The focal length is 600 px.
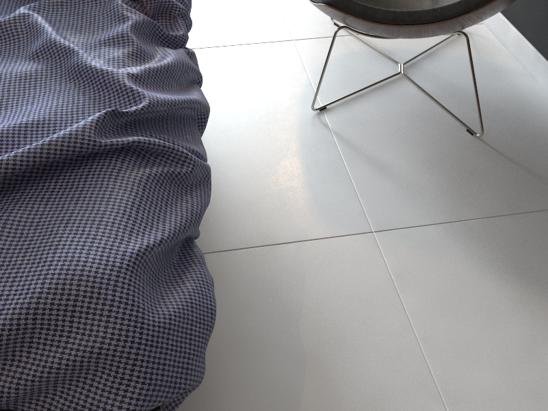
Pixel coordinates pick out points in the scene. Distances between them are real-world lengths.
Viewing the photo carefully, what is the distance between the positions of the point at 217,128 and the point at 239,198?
347 millimetres

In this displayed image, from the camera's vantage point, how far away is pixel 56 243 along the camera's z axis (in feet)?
3.43

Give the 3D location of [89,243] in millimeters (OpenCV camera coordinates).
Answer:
(-319, 65, 1046)

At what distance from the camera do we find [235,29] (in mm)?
2554

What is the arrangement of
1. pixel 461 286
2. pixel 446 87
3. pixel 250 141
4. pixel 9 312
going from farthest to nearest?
pixel 446 87, pixel 250 141, pixel 461 286, pixel 9 312

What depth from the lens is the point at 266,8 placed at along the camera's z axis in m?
2.69

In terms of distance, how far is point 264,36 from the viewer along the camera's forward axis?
252 centimetres

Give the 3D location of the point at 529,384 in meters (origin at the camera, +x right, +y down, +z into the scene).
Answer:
(0.59, 0.41, 1.48)

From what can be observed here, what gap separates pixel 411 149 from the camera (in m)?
2.04

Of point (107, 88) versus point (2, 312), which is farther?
point (107, 88)

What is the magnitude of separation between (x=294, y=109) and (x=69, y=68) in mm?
987

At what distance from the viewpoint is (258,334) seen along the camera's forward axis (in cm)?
154

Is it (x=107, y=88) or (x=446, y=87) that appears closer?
(x=107, y=88)

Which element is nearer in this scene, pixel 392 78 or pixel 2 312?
pixel 2 312

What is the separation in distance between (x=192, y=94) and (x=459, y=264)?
0.87 metres

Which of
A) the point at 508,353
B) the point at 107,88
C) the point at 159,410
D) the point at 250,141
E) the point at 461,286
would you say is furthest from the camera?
the point at 250,141

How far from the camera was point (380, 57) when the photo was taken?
2.42 meters

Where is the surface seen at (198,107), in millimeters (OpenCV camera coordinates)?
(-186, -243, 1472)

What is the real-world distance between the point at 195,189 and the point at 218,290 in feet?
1.36

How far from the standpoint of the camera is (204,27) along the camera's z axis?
2.57 metres

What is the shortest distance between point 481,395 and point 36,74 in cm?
126

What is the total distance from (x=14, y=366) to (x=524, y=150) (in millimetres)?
1703

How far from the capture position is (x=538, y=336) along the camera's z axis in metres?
1.56
